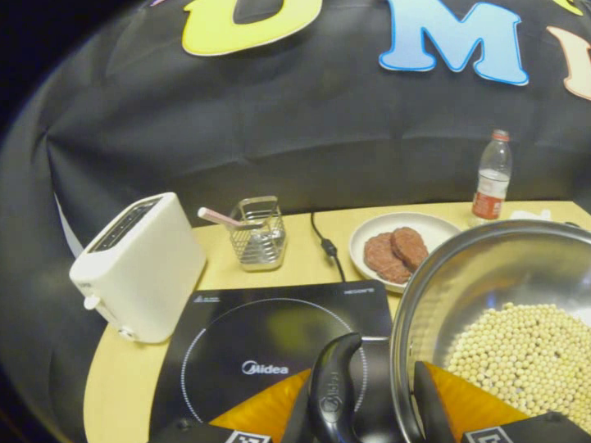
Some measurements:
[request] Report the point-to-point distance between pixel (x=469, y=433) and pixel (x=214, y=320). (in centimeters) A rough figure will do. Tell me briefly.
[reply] About 33 cm, straight-line.
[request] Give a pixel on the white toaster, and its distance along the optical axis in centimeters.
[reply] (x=138, y=267), 32 cm
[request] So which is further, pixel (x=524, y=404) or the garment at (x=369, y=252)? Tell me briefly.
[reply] The camera can't see the garment from here.
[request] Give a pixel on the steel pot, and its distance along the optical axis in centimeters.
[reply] (x=535, y=275), 16 cm
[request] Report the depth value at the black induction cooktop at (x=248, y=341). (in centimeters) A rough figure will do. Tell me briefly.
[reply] That's 28 cm.
